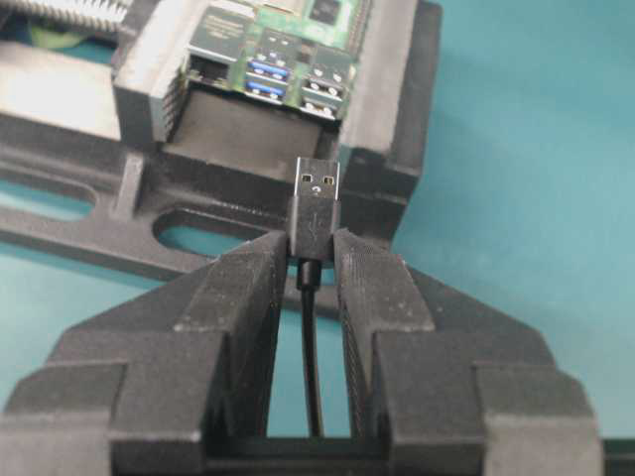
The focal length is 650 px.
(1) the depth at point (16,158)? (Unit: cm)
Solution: 23.0 cm
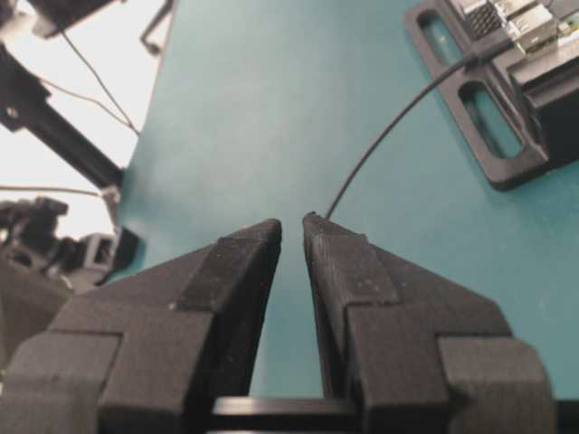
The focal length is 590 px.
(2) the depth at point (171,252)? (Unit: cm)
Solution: 38.7 cm
